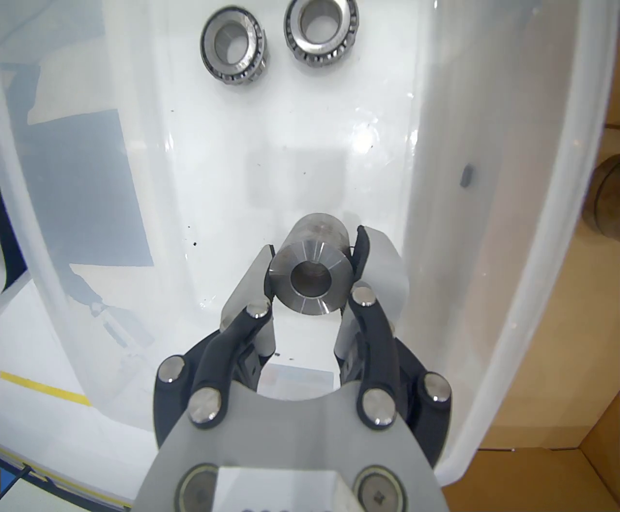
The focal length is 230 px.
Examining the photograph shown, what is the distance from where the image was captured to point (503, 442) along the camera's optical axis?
195 millimetres

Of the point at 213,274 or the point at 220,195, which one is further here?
the point at 213,274

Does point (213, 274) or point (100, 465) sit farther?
point (100, 465)

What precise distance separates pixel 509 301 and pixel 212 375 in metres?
0.091

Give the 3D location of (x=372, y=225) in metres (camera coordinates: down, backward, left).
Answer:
(-0.013, -0.157, -0.048)

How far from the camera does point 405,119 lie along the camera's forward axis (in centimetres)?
13.2

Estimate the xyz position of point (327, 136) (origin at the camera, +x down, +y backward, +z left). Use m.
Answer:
(-0.067, -0.144, -0.016)

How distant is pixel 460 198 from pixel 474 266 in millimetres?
32

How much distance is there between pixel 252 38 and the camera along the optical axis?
11.9 cm

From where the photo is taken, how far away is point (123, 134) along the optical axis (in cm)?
16.8

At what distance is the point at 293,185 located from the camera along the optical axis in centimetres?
15.8

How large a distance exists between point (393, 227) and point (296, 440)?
13.4 centimetres

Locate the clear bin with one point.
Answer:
(364, 140)

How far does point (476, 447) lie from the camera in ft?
0.282

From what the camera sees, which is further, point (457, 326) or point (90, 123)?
point (90, 123)

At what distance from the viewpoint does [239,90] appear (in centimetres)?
14.4

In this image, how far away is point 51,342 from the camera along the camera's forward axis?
1.179 m
